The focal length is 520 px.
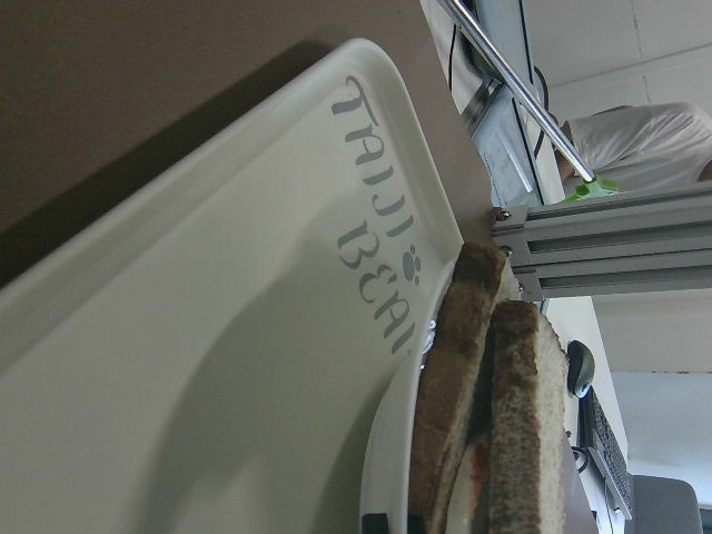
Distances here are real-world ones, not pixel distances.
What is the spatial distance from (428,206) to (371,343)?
9.0 cm

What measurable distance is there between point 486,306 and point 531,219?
21.4cm

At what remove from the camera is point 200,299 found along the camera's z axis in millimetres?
152

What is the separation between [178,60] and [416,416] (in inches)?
4.95

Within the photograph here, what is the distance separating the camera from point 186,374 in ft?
0.475

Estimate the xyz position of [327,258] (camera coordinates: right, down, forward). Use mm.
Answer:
(-11, -5, 205)

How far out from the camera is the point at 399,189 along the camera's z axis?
10.19 inches

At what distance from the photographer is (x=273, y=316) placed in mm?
176

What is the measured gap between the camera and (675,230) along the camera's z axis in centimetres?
31.4

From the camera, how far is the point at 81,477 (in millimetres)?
118

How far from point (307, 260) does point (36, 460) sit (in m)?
0.108

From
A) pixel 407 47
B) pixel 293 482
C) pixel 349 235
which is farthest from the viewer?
pixel 407 47

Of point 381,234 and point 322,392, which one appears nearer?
point 322,392

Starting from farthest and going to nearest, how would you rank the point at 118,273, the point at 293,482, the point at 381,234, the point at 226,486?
the point at 381,234 > the point at 293,482 > the point at 226,486 > the point at 118,273

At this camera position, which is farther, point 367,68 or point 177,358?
point 367,68

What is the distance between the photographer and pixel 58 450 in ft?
0.376

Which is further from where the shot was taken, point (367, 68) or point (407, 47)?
point (407, 47)

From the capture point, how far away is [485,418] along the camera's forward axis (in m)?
0.157

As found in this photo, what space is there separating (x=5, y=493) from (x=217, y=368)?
0.198 feet

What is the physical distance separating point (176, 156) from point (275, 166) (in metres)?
0.042

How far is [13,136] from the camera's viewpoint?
0.372 feet

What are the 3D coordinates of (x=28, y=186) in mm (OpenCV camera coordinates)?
(-73, -19, 115)

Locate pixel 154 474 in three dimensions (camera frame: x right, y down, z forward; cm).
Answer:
(-5.2, 5.3, 13.4)
